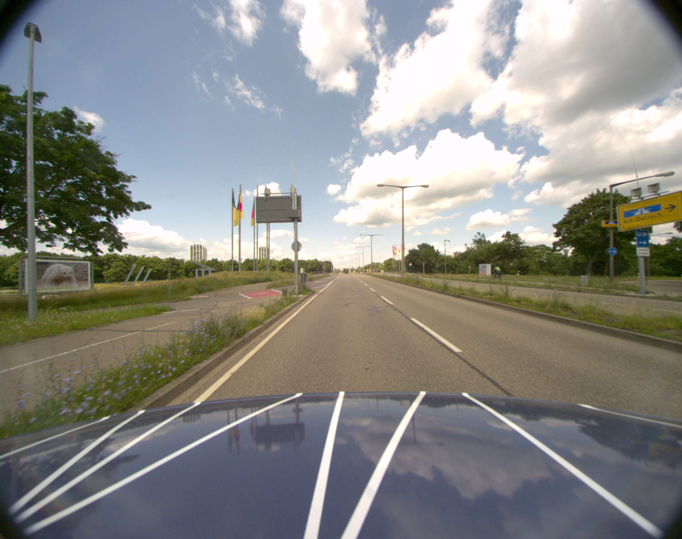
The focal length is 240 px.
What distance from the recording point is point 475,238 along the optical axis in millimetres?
75458

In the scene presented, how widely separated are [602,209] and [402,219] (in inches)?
1337

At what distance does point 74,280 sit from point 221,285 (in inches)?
1398

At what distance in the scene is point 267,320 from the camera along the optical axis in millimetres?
7221

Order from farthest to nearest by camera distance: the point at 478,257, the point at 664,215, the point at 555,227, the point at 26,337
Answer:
the point at 478,257, the point at 555,227, the point at 664,215, the point at 26,337

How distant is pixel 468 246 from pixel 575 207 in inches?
1346

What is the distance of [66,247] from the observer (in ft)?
54.4

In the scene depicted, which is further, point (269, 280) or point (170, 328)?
point (269, 280)

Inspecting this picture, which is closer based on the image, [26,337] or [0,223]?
[26,337]

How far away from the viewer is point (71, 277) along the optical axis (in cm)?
3990

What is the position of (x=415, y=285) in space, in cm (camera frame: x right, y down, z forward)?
(578, 104, 1903)

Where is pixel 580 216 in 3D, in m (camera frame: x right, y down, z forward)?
(38.39, -8.86, 38.60)

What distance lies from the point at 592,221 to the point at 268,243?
59146 mm

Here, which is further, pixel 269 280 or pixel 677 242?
pixel 677 242

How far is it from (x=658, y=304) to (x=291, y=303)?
52.0 ft

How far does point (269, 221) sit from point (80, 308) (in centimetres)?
1179

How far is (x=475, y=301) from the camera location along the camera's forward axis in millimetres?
10054

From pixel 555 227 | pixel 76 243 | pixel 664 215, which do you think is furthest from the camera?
pixel 555 227

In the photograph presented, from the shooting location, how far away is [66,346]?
5.00 m

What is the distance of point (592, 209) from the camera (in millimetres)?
37164

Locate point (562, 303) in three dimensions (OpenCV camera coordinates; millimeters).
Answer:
(6422, 914, 6968)

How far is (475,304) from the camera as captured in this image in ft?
32.3

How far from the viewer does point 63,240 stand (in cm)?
1406
